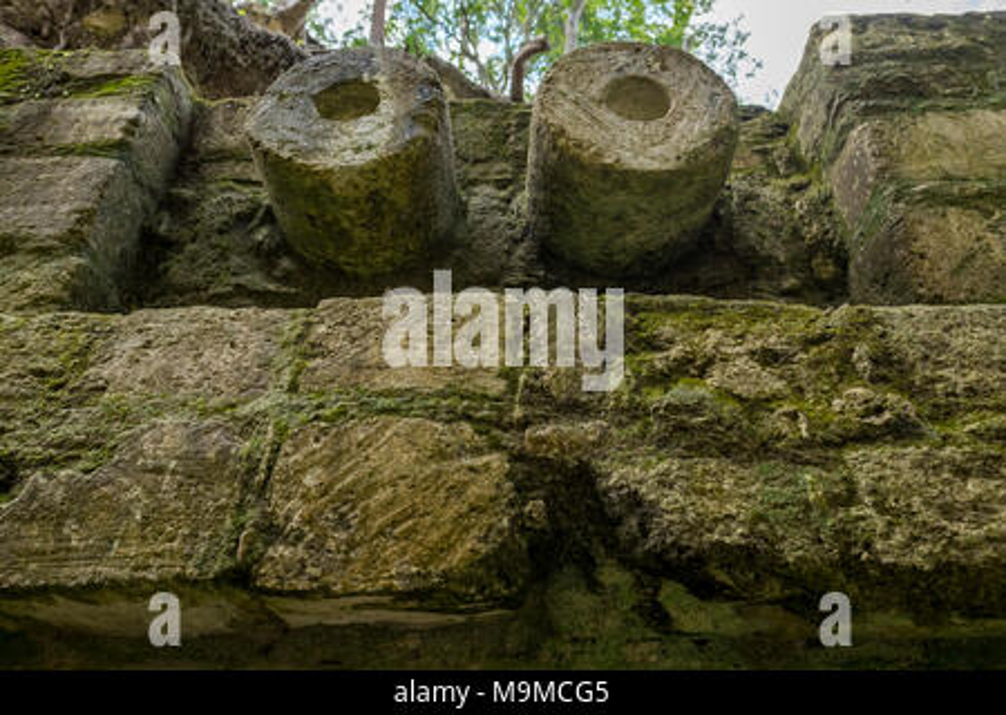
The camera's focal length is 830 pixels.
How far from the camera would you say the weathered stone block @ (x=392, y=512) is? About 1.13m.
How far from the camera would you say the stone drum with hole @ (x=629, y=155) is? About 1.54m.
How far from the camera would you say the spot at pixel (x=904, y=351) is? About 1.30m.
